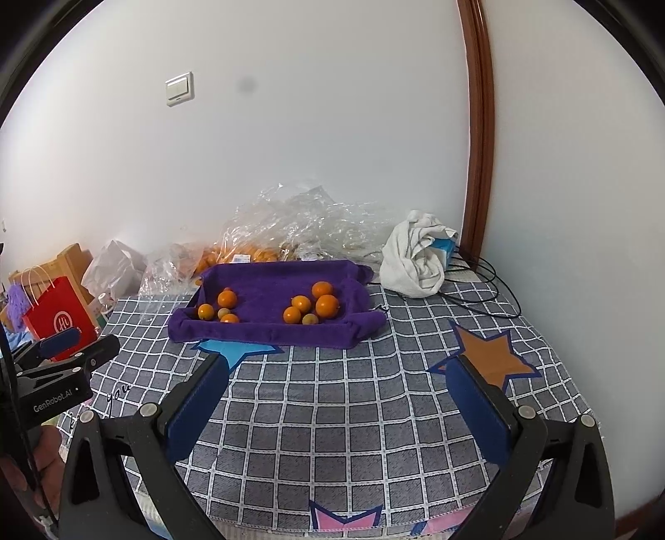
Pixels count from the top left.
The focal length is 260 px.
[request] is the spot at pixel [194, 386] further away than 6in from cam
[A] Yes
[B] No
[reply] B
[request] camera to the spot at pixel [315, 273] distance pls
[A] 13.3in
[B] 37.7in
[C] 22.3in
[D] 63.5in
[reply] C
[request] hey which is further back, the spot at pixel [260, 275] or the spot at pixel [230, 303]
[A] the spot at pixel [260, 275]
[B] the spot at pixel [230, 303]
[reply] A
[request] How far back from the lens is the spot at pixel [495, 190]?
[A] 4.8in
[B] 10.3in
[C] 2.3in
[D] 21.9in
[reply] D
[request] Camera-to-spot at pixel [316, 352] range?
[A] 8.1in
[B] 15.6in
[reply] B
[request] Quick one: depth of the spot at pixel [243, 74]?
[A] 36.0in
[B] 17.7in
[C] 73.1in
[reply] B
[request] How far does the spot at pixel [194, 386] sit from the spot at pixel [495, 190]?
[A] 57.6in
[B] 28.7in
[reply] B
